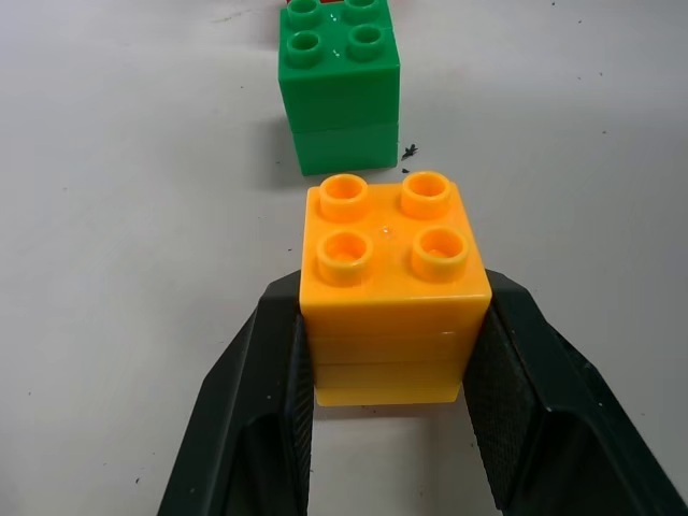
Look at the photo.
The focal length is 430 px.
The orange-yellow cube located at (x=392, y=284) closer than pixel (x=145, y=497)?
yes

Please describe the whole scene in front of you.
Your two black fingers are on either side of an orange studded toy block. Beyond it is a green studded block, with a sliver of something red just visible behind that at the top edge. The surface is whitish grey and scattered with small dark specks.

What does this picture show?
An orange toy block with four studs on top sits between two black gripper fingers, with a green block behind it on a pale surface.

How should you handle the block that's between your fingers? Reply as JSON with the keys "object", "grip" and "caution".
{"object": "orange toy block", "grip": "hold it by its two flat opposite sides with steady, moderate pressure", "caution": "keep it level and don't bump it into the block behind it"}

Report the depth value at pixel (x=206, y=195). In centimeters, please. Reply in plain English.
Seen from the camera, pixel (x=206, y=195) lies at a depth of 14.2 cm.

